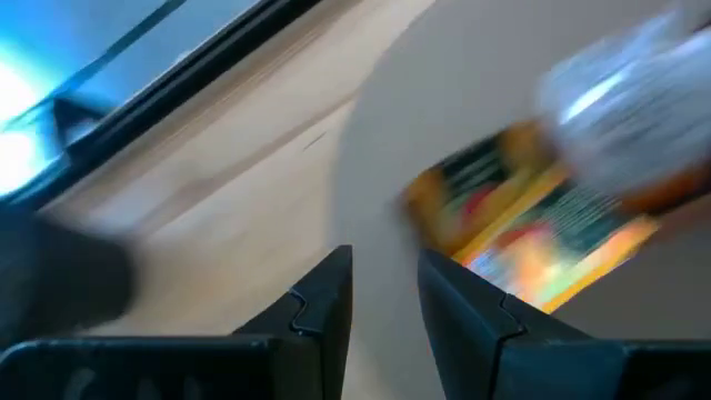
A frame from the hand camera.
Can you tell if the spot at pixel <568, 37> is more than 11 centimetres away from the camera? yes
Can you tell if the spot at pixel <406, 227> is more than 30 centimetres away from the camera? no
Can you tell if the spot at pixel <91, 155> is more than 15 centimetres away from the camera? yes
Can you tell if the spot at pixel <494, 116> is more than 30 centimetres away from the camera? no
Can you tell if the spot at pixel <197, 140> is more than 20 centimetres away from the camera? yes
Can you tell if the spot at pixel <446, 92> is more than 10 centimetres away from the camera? yes
